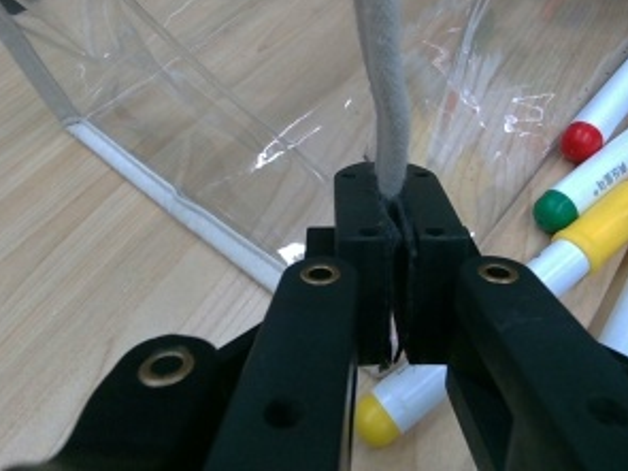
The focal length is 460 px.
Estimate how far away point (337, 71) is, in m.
0.237
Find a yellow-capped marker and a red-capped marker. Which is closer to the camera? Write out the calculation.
Yellow-capped marker: at (626, 209), depth ≈ 15.8 cm
Red-capped marker: at (595, 124), depth ≈ 18.4 cm
Depths: 15.8 < 18.4
Answer: yellow-capped marker
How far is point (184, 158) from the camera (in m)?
0.215
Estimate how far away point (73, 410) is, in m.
0.155
